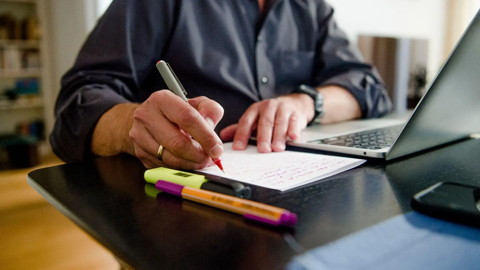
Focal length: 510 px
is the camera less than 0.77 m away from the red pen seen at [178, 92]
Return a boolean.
True
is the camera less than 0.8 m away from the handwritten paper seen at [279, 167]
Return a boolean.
True
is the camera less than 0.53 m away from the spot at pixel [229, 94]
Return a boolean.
False
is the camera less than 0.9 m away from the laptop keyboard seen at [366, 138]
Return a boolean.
True
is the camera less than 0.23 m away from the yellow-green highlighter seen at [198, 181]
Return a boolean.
False
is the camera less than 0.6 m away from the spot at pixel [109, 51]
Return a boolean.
False
